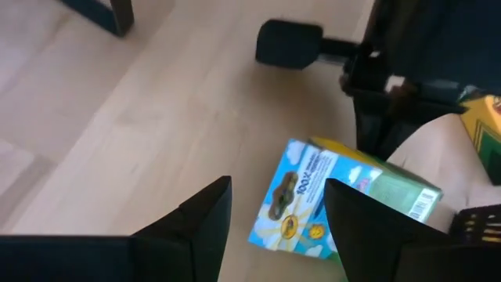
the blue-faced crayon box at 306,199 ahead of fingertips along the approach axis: 0.045 m
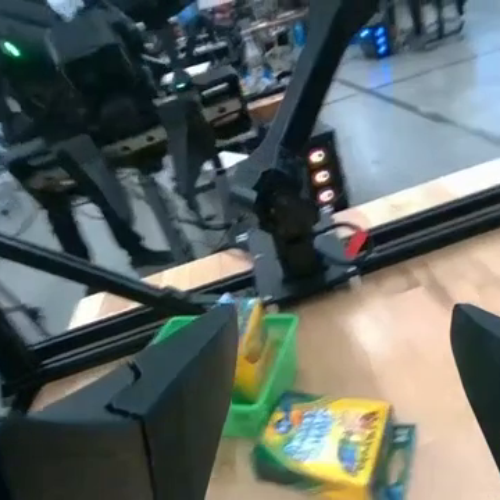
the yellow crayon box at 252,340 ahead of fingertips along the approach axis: 0.239 m
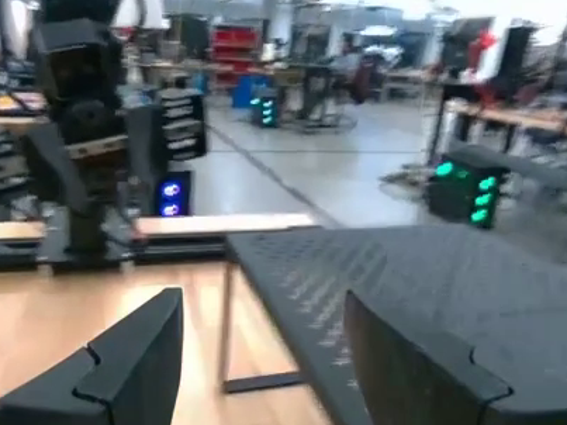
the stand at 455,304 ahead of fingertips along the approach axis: 0.150 m
